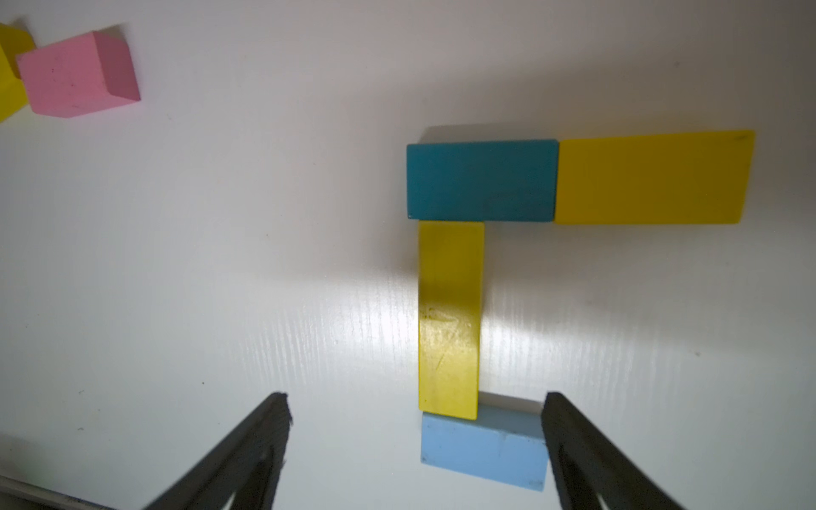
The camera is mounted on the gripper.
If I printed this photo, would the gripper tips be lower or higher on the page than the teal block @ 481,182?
lower
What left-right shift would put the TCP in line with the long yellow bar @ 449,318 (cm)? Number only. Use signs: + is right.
1.7
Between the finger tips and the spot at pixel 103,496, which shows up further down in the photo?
the spot at pixel 103,496
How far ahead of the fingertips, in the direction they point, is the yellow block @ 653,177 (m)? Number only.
0.043
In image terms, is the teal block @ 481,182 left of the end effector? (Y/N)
N
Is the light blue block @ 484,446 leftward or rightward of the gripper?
right
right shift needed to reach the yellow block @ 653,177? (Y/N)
Y
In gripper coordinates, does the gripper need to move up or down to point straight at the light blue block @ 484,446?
down
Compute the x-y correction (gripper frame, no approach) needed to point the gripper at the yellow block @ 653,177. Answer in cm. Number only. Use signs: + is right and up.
8.9, 6.4
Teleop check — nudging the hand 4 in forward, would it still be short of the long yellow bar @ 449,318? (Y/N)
N
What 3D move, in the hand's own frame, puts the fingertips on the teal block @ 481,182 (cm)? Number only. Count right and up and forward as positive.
2.8, 5.9, 5.5
